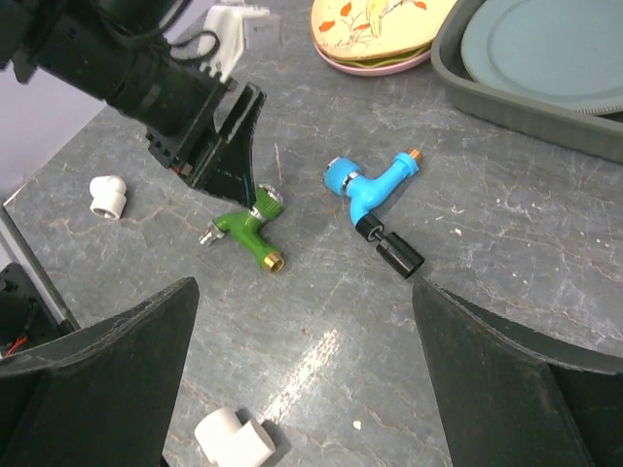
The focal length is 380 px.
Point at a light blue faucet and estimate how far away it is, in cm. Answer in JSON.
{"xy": [345, 180], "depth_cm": 39.9}
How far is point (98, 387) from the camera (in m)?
0.081
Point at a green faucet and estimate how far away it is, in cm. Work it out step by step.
Pixel: (245, 223)
Edges: (244, 245), (269, 186)
Span in the image = sqrt((269 - 244)**2 + (245 - 186)**2) = 64 px
Physical span ~ 7.1 cm
Distance from the camera = focal length * physical span / span in the image = 380 * 7.1 / 64 = 42.2 cm
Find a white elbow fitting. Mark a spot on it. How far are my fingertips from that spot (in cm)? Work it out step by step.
Where the fingertips would meet: at (304, 287), depth ~ 14.9 cm
White elbow fitting: at (107, 189), depth ~ 50.6 cm
Ahead = object depth - fingertip depth = 50.6 - 14.9 = 35.7 cm
Right of the fingertips ~ -26.9 cm
Down from the fingertips ~ -8.1 cm
Straight-line distance = sqrt(ahead**2 + right**2 + down**2) = sqrt(35.7**2 + (-26.9)**2 + (-8.1)**2) = 45.4 cm
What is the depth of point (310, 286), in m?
0.395
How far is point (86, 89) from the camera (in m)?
0.261
